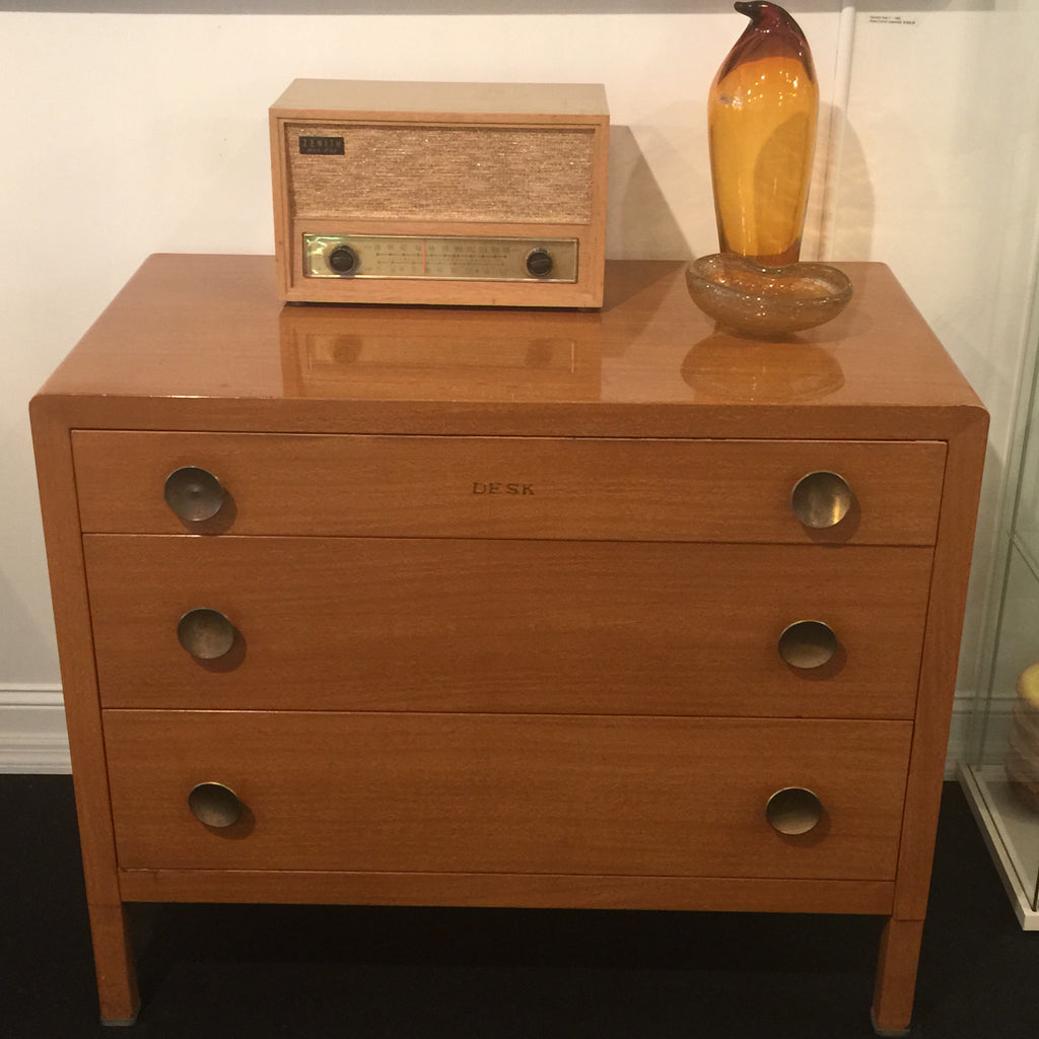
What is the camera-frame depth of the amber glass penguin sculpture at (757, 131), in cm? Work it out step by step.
Edges: (763, 0), (763, 262)
Real size across the line of sight: about 28.8 cm
Apparent size = 262 - 0 = 262 px
Focal length: about 1380 px
Distance from the camera = focal length * real size / apparent size = 1380 * 28.8 / 262 = 151.7 cm
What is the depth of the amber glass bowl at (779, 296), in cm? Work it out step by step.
Edges: (685, 282), (852, 298)
Real size across the line of sight: about 17.5 cm
Apparent size = sqrt((852 - 685)^2 + (298 - 282)^2) = 168 px
Distance from the camera = focal length * real size / apparent size = 1380 * 17.5 / 168 = 143.8 cm
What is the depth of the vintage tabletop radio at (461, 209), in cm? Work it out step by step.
Edges: (271, 189), (606, 198)
Real size across the line of sight: about 36.1 cm
Apparent size = sqrt((606 - 271)^2 + (198 - 189)^2) = 335 px
Distance from the camera = focal length * real size / apparent size = 1380 * 36.1 / 335 = 148.7 cm
